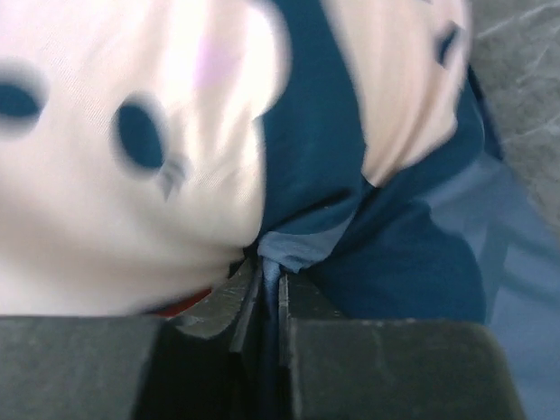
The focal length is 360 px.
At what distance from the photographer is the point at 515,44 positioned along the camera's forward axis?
0.215 metres

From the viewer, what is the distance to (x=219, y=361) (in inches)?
1.97

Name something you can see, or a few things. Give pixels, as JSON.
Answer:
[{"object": "pillowcase", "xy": [407, 255]}]

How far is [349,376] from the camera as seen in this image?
1.19 inches

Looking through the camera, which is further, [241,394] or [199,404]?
[241,394]

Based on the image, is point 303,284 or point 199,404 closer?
point 199,404

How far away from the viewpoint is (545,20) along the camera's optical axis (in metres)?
0.200

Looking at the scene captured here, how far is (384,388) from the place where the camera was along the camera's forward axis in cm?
2.9

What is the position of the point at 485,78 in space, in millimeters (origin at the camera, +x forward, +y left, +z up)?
(232, -138, 88)

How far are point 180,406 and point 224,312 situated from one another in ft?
0.139

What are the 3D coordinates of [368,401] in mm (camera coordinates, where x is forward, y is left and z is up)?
(29, -7, -16)

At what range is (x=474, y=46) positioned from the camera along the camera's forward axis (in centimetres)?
23.8

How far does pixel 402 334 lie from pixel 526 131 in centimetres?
23.1

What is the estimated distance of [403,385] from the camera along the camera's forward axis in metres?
0.030

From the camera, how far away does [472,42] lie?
0.786ft

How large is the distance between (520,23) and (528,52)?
0.81 inches

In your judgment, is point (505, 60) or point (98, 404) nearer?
point (98, 404)

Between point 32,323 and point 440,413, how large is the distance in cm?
3.8
